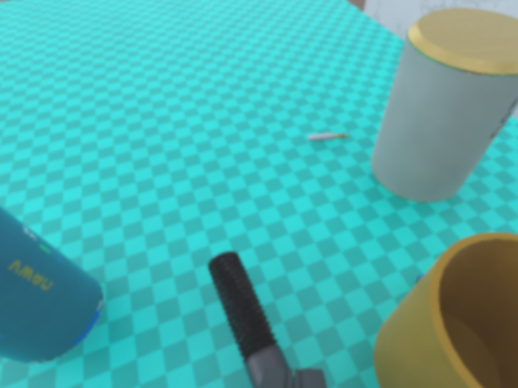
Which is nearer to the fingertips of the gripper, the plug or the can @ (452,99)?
Looking at the plug and the can @ (452,99), the one closer to the robot's fingers is the can.
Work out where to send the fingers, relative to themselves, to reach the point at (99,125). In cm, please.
Along the gripper's own axes, the point at (99,125) is offset from the fingertips by 19.1 centimeters left, 11.1 centimeters up and 20.2 centimeters forward.
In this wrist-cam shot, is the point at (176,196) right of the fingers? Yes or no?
no
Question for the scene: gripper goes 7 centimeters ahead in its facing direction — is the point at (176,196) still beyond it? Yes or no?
yes
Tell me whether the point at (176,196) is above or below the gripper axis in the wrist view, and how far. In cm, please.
The up/down move of the end effector in its own frame that lines it up with the point at (176,196) is 4.9 centimeters up.
